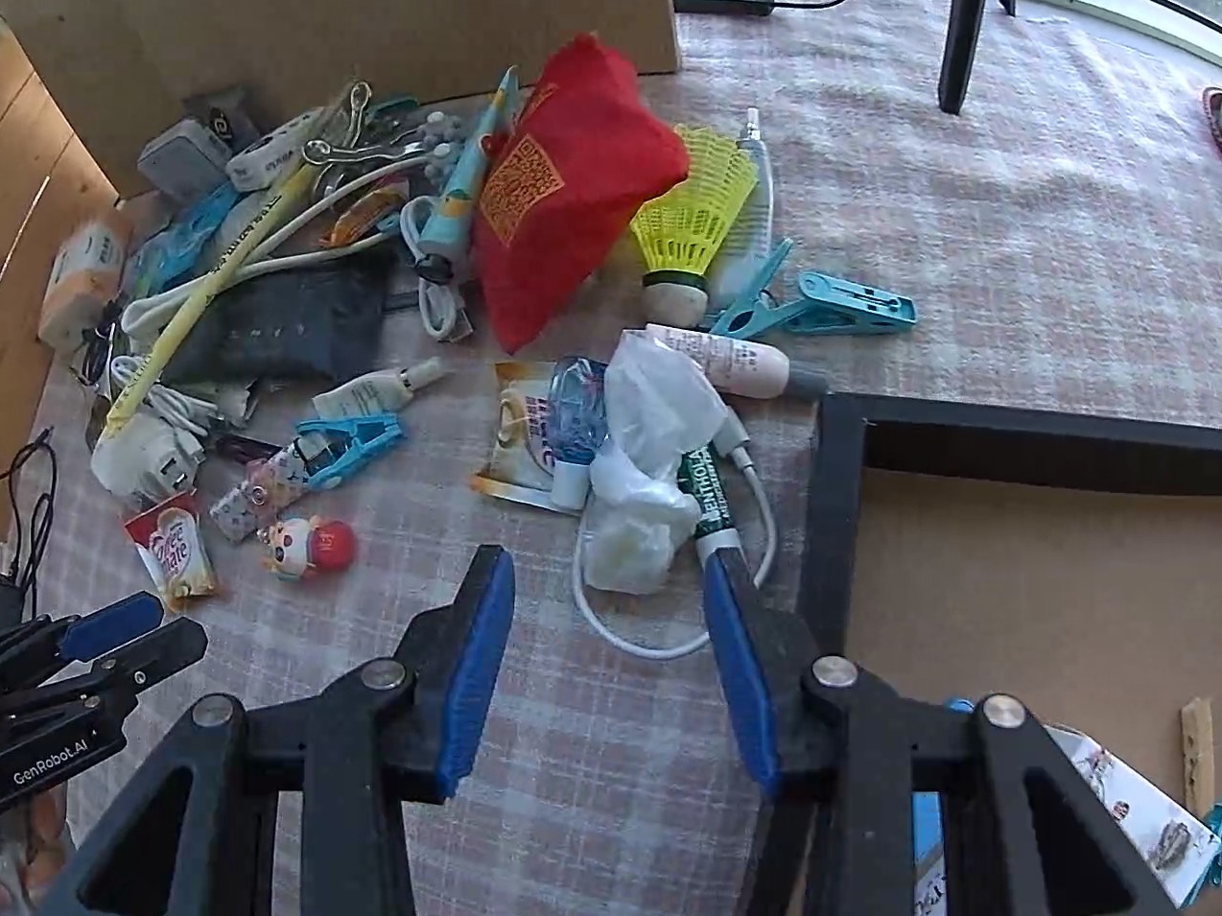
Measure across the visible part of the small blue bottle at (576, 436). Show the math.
True span: about 5.7 cm
Edge pixels: (576, 356), (576, 509)
Span in pixels = 509 - 356 = 153 px
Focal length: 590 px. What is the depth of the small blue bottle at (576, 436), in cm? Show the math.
Distance from the camera = focal length * true span / span in pixels = 590 * 5.7 / 153 = 22.0 cm
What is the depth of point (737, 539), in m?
0.201
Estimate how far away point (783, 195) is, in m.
0.258
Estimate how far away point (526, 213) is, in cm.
20.2
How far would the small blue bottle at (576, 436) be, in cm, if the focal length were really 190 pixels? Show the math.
Distance from the camera = focal length * true span / span in pixels = 190 * 5.7 / 153 = 7.1 cm
